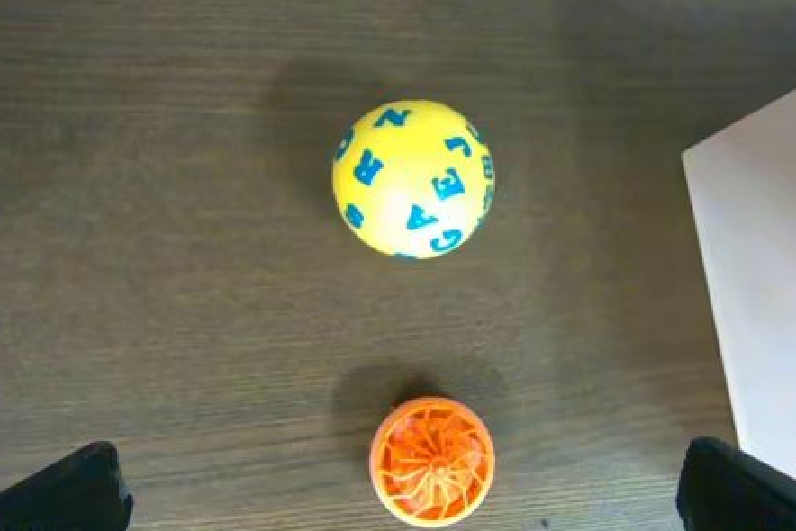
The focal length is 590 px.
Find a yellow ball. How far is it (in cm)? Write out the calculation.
Pixel: (413, 155)
Edges: (334, 180), (494, 180)
Apparent size = 494 - 334 = 160 px
Real size ≈ 6.3 cm
Distance from the camera = focal length · real size / apparent size = 590 · 6.3 / 160 = 23.2 cm
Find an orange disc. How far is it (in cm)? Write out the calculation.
Pixel: (433, 450)
Edges: (432, 398), (432, 526)
Apparent size = 526 - 398 = 128 px
Real size ≈ 5.1 cm
Distance from the camera = focal length · real size / apparent size = 590 · 5.1 / 128 = 23.5 cm
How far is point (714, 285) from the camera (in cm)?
29.2
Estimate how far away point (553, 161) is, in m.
0.293
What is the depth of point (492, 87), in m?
0.294
